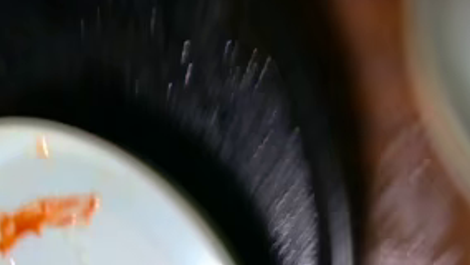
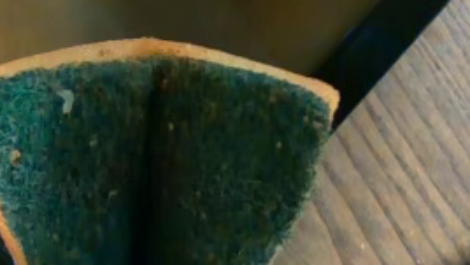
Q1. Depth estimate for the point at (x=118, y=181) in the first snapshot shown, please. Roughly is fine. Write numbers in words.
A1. Two hundred eight millimetres.

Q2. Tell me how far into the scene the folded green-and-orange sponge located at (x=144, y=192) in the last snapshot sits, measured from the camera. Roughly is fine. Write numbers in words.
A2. Seventy-eight millimetres.

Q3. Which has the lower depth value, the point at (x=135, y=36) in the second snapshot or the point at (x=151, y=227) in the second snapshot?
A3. The point at (x=151, y=227) in the second snapshot.

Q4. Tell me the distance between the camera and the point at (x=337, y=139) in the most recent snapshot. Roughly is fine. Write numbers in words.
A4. Two hundred sixty-six millimetres.

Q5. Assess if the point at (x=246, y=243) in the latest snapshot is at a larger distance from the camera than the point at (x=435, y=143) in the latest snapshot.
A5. No.

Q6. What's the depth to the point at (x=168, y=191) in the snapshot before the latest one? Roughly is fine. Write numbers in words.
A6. Two hundred two millimetres.

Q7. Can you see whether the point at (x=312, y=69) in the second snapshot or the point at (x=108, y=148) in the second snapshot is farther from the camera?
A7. The point at (x=312, y=69) in the second snapshot.

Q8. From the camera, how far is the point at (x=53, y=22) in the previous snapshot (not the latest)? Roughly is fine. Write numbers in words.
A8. Two hundred eight millimetres.

